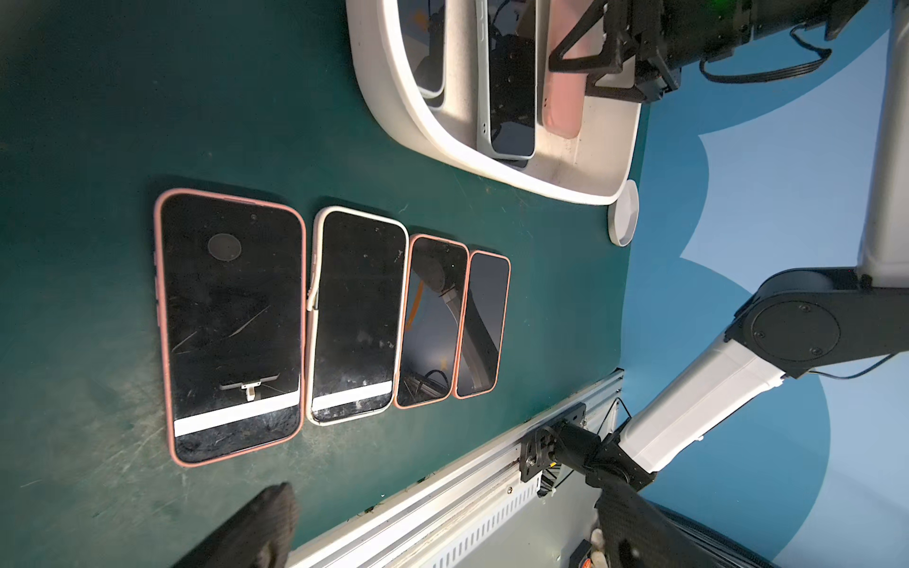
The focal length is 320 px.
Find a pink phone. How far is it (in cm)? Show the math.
Pixel: (487, 267)
Edge pixels: (475, 395), (491, 252)
Span in pixels = sqrt((491 - 475)^2 + (395 - 252)^2) = 144 px
Physical span: about 15.2 cm
Distance = focal length * physical span / span in pixels = 320 * 15.2 / 144 = 33.8 cm
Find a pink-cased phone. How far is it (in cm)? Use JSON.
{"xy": [168, 194], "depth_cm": 16.4}
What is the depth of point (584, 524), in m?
0.706
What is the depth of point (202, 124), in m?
0.173
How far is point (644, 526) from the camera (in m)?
0.074
